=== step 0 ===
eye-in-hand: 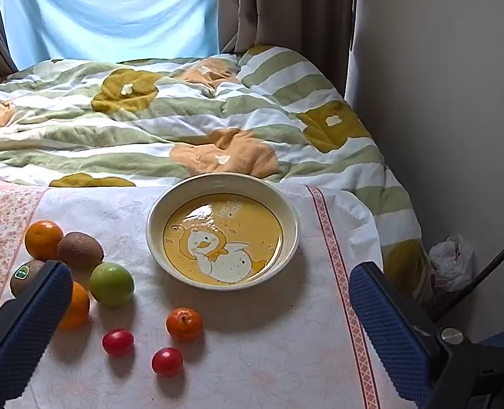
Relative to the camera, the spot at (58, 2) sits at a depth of 116.5 centimeters.
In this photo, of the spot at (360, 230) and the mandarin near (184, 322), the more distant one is the spot at (360, 230).
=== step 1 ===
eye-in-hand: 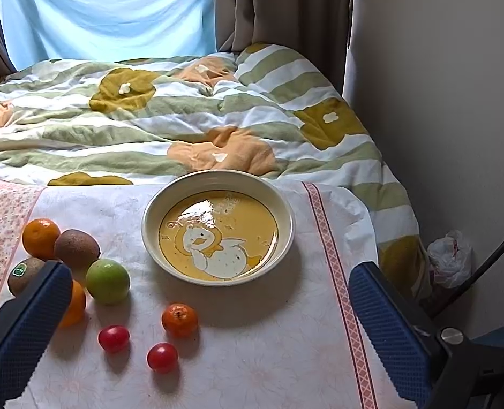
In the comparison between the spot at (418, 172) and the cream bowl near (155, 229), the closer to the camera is the cream bowl near (155, 229).
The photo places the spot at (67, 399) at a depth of 26.4 centimeters.
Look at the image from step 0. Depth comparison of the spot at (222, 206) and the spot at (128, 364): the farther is the spot at (222, 206).
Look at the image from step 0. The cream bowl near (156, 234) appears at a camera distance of 41.6 centimeters.
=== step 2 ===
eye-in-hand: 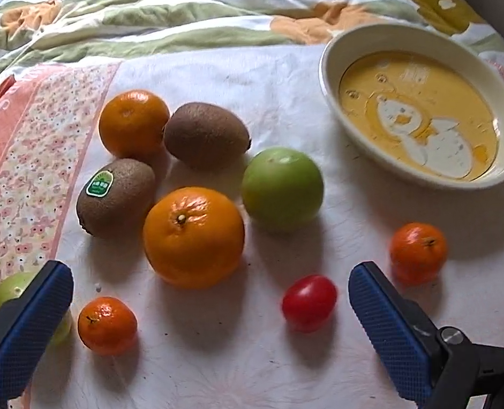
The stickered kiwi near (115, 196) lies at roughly 19.7 centimeters from the camera.
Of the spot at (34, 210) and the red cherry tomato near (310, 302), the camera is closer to the red cherry tomato near (310, 302).
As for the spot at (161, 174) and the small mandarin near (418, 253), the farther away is the spot at (161, 174).
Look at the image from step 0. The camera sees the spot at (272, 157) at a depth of 83.5 centimeters.
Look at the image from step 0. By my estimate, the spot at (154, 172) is 78.5 centimeters from the camera.
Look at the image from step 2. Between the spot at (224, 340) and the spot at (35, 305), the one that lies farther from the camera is the spot at (224, 340).
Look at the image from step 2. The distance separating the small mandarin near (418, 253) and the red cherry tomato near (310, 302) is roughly 7.0 centimeters.
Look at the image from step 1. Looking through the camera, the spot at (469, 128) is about 71.4 centimeters away.
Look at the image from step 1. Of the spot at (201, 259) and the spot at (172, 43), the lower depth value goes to the spot at (201, 259).
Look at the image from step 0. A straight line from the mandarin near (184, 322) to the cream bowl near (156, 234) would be 13.6 centimeters long.
